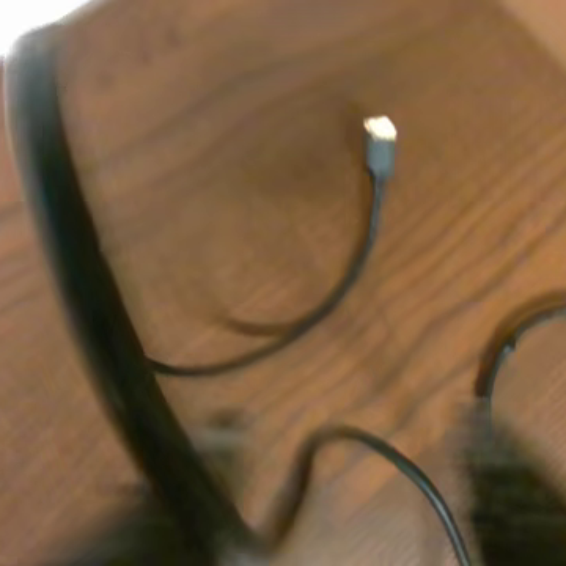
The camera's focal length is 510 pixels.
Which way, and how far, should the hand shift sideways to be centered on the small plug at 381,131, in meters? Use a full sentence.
The off-center distance of the small plug at 381,131 from the gripper centerline is 0.023 meters right.

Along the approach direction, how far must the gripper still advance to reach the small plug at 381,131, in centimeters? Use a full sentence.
Along the tool axis, the small plug at 381,131 sits beyond the tool tip by 24.3 centimeters.

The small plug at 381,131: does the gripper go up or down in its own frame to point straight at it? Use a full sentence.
For pointing at the small plug at 381,131, the required vertical shift in the gripper's frame is up.

